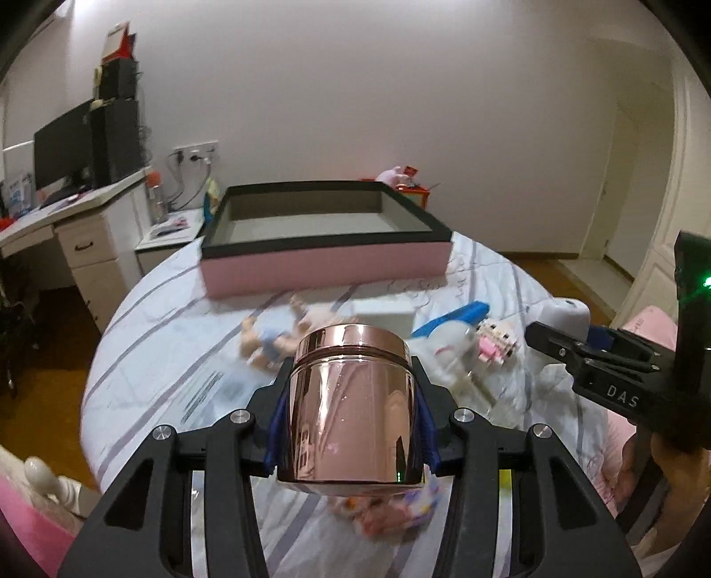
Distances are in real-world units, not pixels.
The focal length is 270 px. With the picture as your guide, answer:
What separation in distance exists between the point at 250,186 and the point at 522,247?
232.8cm

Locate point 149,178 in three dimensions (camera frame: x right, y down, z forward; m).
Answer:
(-0.932, -0.534, 0.952)

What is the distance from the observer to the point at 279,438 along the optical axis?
0.073 metres

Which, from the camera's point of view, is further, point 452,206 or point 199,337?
point 452,206

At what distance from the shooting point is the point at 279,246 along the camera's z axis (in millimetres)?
252

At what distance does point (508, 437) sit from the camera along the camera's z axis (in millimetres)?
65

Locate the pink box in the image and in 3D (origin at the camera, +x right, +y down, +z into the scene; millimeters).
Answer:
[327,242], at (-21, -48, 265)

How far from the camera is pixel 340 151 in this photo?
127.9 centimetres

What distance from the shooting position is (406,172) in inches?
55.64

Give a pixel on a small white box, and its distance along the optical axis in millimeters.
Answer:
(385, 314), 209 millimeters

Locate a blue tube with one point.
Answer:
(458,316)

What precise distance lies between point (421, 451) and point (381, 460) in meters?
0.018

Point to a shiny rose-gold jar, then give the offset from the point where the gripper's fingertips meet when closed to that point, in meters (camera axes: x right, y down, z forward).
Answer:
(351, 409), offset (0.001, -0.001, -0.057)

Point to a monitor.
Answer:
(62, 149)

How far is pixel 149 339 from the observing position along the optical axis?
0.200 meters

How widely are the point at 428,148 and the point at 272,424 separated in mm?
1630

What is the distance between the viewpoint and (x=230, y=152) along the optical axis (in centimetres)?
112.9

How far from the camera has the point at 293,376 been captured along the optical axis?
0.090 metres

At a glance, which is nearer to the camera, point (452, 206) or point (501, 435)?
point (501, 435)

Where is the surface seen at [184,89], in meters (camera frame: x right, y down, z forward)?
(-0.781, -0.968, 0.853)

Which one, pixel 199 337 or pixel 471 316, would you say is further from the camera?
pixel 471 316

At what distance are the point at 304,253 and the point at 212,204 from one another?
3.509ft

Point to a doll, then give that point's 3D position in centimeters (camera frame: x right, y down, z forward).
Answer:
(271, 338), at (-5.2, 3.1, 18.0)
